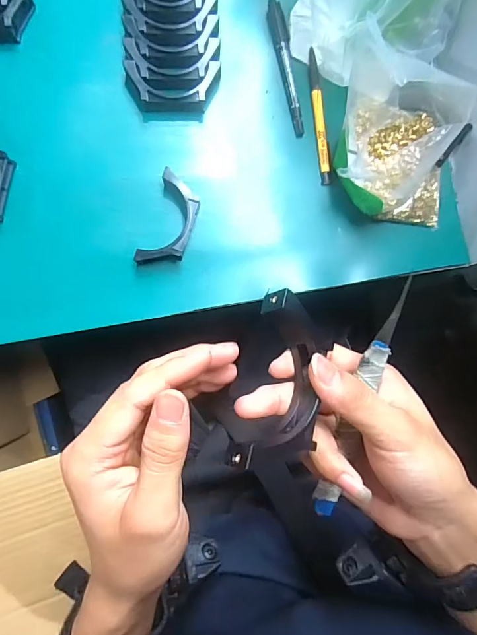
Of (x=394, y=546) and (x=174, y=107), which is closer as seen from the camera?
(x=394, y=546)

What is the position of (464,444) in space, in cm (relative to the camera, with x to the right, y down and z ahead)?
(55.1, 31.1, 98.5)

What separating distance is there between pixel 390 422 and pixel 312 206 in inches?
10.23

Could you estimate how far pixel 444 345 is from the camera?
0.992m

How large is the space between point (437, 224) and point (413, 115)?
0.366 feet

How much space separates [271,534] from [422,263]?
30.9 centimetres

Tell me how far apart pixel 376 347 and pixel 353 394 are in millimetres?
34

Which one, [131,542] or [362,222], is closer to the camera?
[131,542]

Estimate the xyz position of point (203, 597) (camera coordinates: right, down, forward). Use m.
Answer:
(-0.032, 0.254, 0.366)

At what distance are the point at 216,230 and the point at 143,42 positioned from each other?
189 millimetres

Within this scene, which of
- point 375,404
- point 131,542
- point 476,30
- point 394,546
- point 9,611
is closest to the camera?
point 131,542

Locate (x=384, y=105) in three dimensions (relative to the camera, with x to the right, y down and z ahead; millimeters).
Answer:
(148, -215, 409)

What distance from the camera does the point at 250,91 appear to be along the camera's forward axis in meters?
0.410

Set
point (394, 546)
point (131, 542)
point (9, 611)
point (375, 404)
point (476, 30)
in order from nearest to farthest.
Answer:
point (131, 542) → point (375, 404) → point (394, 546) → point (476, 30) → point (9, 611)

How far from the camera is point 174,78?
387mm

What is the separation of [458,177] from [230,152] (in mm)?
234

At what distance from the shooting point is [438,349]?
100.0cm

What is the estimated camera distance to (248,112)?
0.410 metres

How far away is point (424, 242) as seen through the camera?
1.348ft

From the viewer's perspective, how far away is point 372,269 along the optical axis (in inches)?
15.80

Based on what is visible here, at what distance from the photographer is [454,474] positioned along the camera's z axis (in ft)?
0.715

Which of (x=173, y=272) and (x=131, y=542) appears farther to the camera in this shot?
(x=173, y=272)

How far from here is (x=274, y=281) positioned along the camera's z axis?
1.335ft
